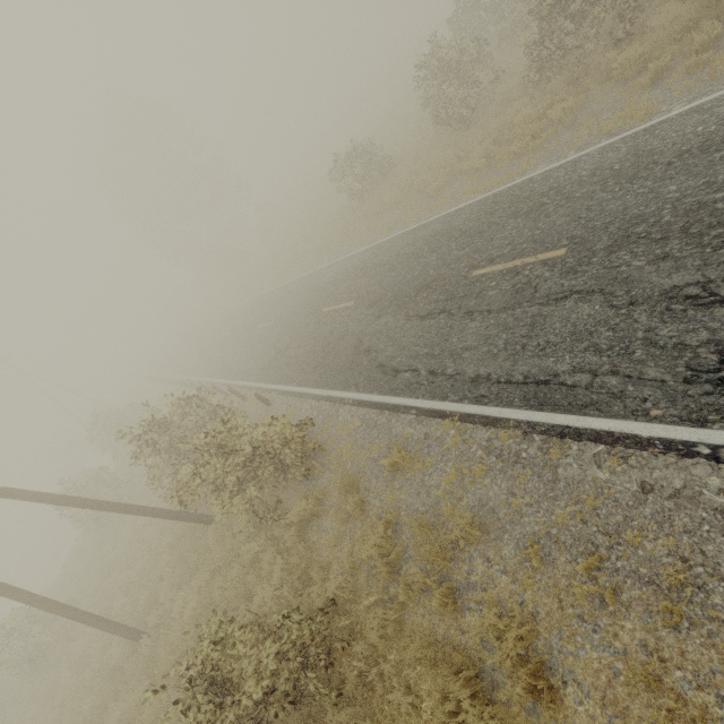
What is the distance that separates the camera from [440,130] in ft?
54.7

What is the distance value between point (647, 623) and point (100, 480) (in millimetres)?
22954

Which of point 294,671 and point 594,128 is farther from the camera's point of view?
point 594,128

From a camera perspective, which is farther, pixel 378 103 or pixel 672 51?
pixel 378 103

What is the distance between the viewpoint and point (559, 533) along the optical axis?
4793mm

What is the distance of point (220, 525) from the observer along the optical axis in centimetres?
1055

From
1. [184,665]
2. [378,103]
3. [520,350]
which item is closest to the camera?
[184,665]

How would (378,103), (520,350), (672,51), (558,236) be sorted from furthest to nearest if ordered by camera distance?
(378,103) → (672,51) → (558,236) → (520,350)

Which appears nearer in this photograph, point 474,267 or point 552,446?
point 552,446

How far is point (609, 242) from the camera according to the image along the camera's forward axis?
6629 mm

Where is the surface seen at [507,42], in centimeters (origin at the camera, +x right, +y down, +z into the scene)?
(705, -1550, 1756)

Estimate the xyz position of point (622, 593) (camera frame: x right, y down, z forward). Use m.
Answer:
(2.93, 2.60, 4.07)

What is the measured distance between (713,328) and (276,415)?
1135 cm

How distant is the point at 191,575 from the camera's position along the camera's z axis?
1085cm

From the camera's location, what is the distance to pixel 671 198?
625 centimetres

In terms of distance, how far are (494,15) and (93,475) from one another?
3022 cm

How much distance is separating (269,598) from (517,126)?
15108 mm

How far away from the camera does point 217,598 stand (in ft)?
28.8

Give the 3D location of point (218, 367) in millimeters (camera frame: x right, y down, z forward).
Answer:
(-8771, 312, 22188)

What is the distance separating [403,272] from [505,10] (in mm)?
15499

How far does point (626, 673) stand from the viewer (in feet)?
12.2
